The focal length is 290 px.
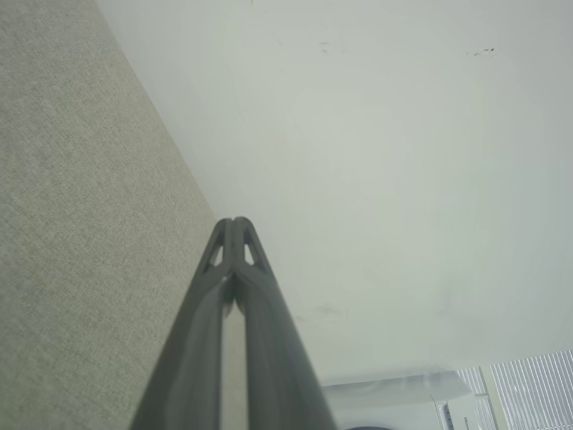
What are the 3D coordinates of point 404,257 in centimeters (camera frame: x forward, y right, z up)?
(79.9, 30.2, -10.8)

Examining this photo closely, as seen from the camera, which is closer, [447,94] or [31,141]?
[31,141]

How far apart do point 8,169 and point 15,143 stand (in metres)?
0.018

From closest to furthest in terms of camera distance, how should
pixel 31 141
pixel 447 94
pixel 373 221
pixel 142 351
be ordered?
1. pixel 31 141
2. pixel 142 351
3. pixel 447 94
4. pixel 373 221

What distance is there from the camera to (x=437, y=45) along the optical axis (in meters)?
0.506

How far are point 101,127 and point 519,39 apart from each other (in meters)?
0.656

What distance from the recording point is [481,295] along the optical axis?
855 millimetres

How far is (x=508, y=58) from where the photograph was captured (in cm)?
52.8

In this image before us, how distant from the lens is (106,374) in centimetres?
17.1

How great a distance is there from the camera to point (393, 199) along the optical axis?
27.01 inches

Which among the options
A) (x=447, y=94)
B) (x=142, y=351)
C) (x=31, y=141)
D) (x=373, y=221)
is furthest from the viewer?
(x=373, y=221)

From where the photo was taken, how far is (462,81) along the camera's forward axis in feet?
1.793

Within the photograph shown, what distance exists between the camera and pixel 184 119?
1.769ft

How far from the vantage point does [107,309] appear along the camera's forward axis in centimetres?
18.3

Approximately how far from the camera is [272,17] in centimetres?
45.7

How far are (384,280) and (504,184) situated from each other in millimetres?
361

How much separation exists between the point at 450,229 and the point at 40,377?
80.8 cm

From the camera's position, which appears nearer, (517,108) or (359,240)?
(517,108)

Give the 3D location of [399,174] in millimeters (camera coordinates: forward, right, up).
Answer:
(649, 238, 87)

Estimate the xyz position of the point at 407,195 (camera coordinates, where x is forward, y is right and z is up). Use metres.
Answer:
(0.683, 0.267, 0.045)

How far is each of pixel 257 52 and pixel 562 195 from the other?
706 millimetres

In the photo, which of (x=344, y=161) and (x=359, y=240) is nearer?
(x=344, y=161)

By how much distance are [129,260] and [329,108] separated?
459 mm
